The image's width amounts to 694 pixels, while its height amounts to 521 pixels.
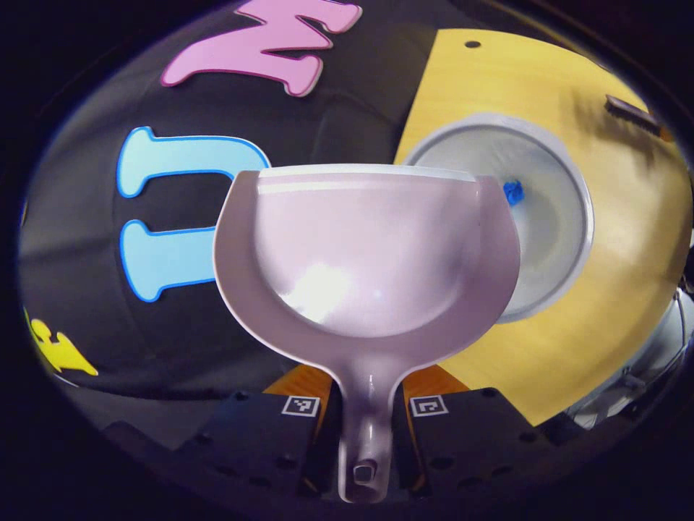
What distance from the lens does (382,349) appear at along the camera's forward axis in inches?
4.89

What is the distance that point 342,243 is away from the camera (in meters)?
0.16

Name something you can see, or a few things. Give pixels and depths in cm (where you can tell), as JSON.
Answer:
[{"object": "dustpan", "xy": [364, 246], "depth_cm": 15.5}, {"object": "bin", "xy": [552, 216]}]

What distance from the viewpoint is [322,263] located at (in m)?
0.16

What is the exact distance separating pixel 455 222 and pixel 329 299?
0.11m

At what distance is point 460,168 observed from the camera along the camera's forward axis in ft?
0.73

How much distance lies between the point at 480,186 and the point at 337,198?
10.9 centimetres

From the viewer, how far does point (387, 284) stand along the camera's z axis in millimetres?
150

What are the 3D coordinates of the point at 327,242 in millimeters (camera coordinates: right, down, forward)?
(-13, -14, 156)

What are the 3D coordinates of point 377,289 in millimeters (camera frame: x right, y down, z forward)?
(20, 21, 150)

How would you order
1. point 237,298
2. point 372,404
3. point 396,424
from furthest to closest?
point 237,298 > point 372,404 > point 396,424

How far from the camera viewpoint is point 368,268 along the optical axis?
0.15 meters

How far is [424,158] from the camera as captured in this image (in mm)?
242

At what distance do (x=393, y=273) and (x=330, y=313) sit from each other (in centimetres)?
5.2

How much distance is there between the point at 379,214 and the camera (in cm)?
15.5

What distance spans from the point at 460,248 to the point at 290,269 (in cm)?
12.0

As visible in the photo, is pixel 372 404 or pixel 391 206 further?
pixel 391 206

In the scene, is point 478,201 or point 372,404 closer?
point 372,404
